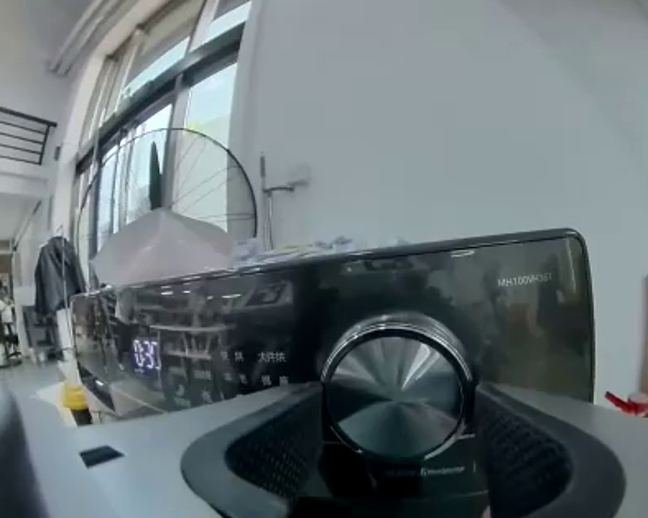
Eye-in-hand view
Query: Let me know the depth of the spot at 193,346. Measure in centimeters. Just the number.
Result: 14.8
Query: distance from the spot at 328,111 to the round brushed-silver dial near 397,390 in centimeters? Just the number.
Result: 106.6
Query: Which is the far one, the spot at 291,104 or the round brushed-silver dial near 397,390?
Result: spot at 291,104
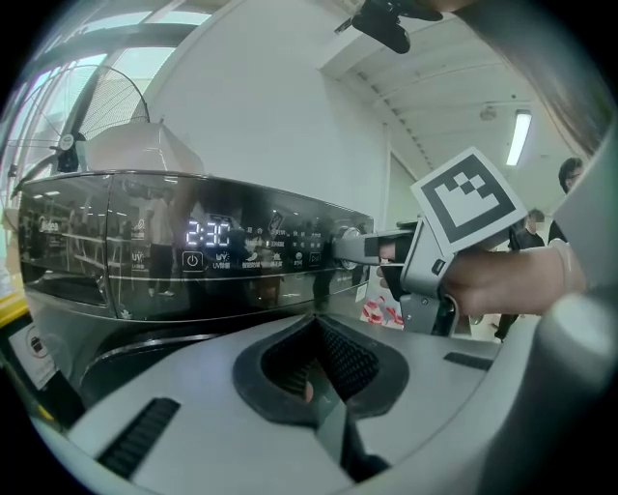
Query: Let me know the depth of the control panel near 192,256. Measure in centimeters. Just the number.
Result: 10.3
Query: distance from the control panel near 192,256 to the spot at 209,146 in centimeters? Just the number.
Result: 88.3
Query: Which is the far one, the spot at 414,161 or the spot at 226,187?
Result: spot at 414,161
